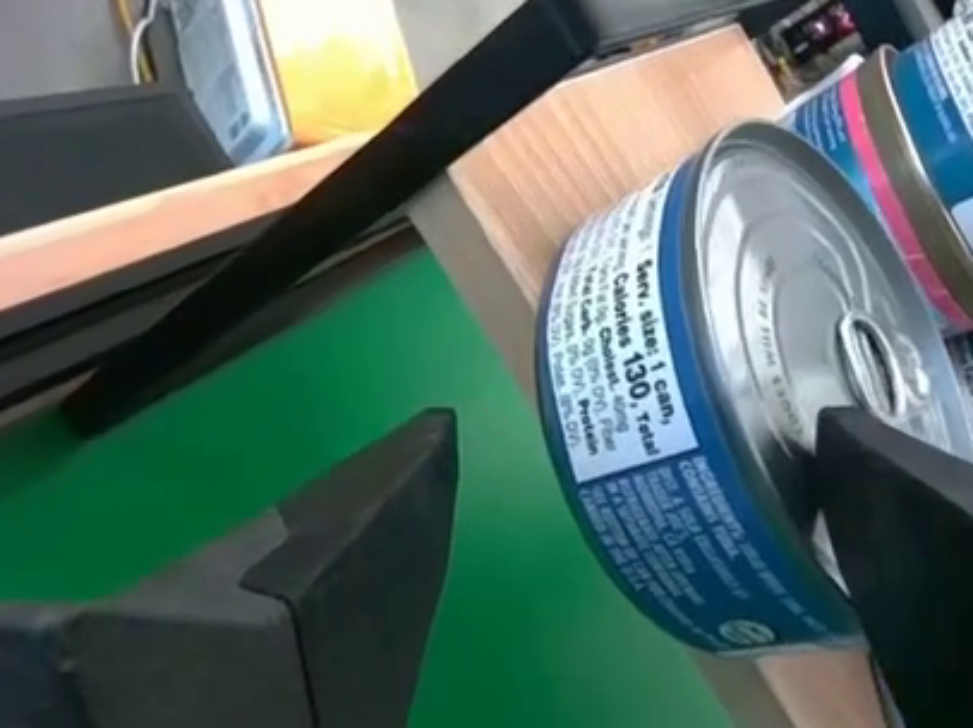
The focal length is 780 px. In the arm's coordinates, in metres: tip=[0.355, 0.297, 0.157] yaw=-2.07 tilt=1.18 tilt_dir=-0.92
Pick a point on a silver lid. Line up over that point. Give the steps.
Silver lid: at (756, 417)
Going straight down, the gripper lands at: (639, 439)
Gap right in the image ≈ 0.002 m
Gap up in the image ≈ -0.002 m
Image right, in the arm's axes = (cos(yaw), sin(yaw)) = (cos(-2.07), sin(-2.07)) = (-0.479, -0.878)
Image up, in the arm's axes = (-sin(yaw), cos(yaw)) = (0.878, -0.479)
Move = gap right · image right + gap up · image up = 0.002 · (-0.479, -0.878) + (-0.002) · (0.878, -0.479) = (-0.003, -0.001) m
Goal = tip + move = (0.355, 0.297) + (-0.003, -0.001) = (0.352, 0.296) m
Length of the move = √((-0.003)² + (-0.001)²) = 0.003 m
Lined up already (within 0.02 m)? 0.003 < 0.02, so yes
